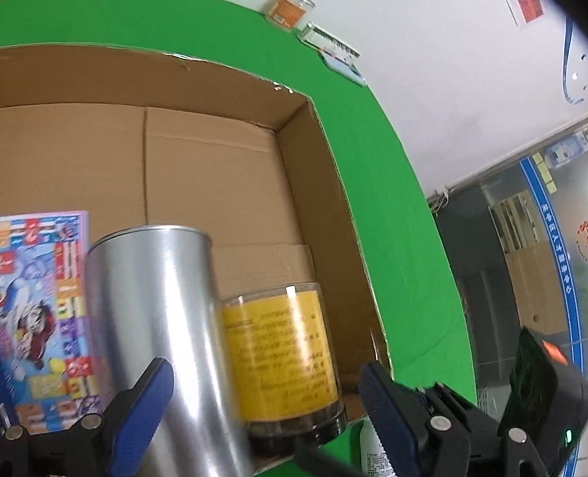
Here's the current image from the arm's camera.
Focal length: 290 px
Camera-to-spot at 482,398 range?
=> 74.0 inches
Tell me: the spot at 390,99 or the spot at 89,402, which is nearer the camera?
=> the spot at 89,402
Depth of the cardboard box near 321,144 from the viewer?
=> 12.4 inches
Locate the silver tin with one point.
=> 159,324
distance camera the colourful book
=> 4.7 inches
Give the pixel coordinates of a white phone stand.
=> white phone stand not found
